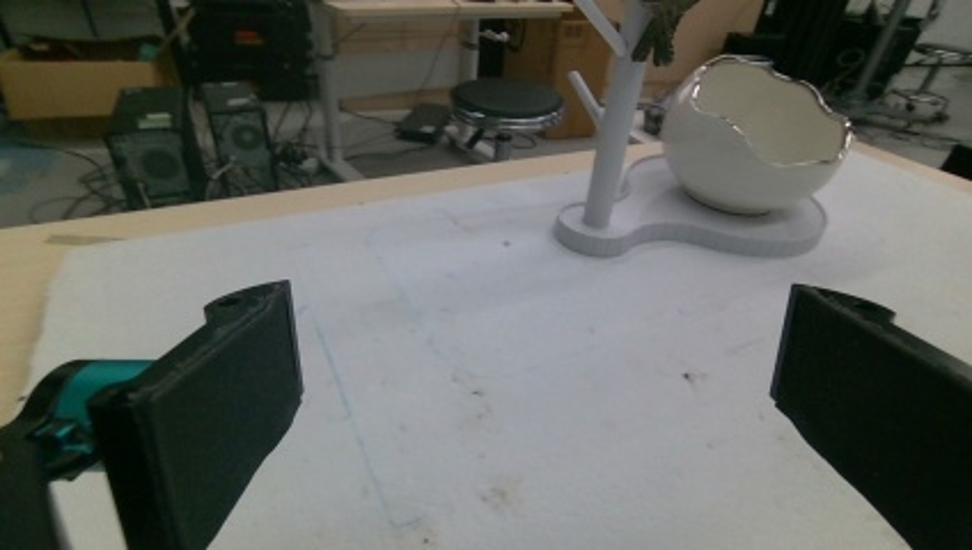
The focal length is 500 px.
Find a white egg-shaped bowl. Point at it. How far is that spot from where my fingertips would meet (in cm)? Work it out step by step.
Where the fingertips would meet: at (528, 308), depth: about 11.4 cm
White egg-shaped bowl: at (780, 145), depth: about 42.1 cm
Ahead = object depth - fingertip depth = 42.1 - 11.4 = 30.7 cm
Right of the fingertips: about 24.1 cm
Down from the fingertips: about -11.8 cm
Total distance = sqrt(ahead^2 + right^2 + down^2) = sqrt(30.7^2 + 24.1^2 + (-11.8)^2) = 40.8 cm
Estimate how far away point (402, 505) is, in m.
0.20
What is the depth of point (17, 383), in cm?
24.7
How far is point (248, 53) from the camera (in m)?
2.37
